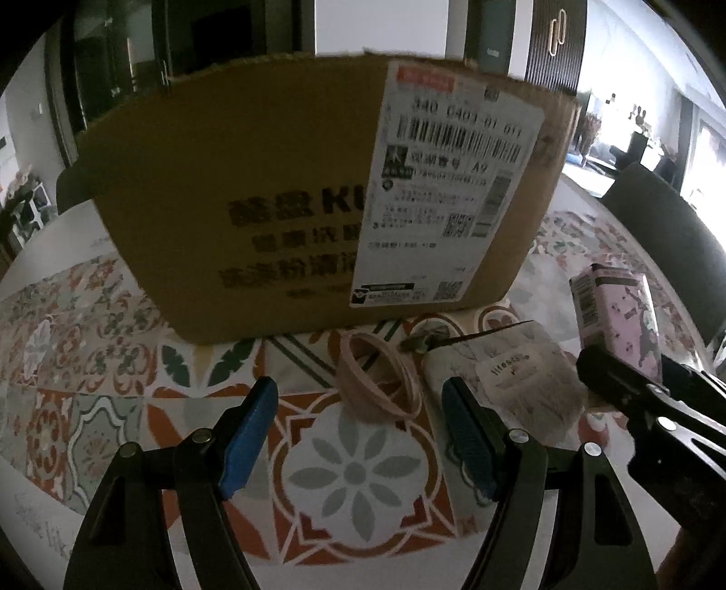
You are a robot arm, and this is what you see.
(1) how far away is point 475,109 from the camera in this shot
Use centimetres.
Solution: 8.0cm
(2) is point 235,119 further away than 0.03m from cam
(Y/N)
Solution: Y
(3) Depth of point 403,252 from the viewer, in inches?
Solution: 5.3in
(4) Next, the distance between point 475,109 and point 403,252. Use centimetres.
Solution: 7.6cm
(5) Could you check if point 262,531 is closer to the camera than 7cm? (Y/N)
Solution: N
